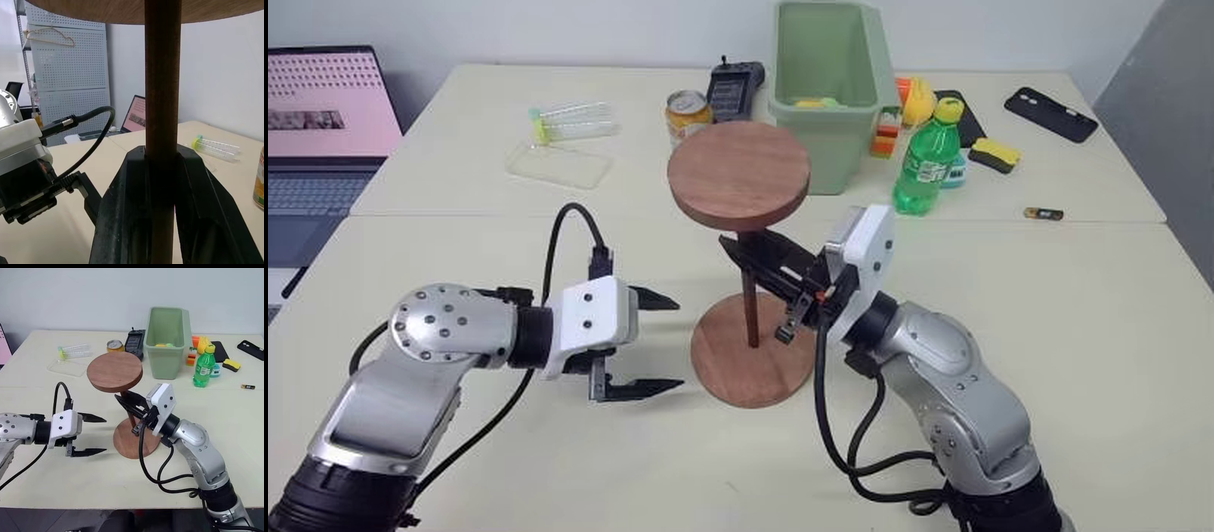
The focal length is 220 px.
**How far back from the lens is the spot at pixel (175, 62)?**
That's 7.3 cm.

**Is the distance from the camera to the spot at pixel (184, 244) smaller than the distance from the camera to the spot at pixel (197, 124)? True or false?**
true

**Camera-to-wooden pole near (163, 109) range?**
That's 7.4 cm.

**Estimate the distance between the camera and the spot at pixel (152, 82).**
About 7.4 cm from the camera.

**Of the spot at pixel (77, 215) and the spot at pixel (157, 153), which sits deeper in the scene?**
The spot at pixel (77, 215) sits farther back.

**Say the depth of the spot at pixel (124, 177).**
The camera is 6.8 cm from the spot at pixel (124, 177).

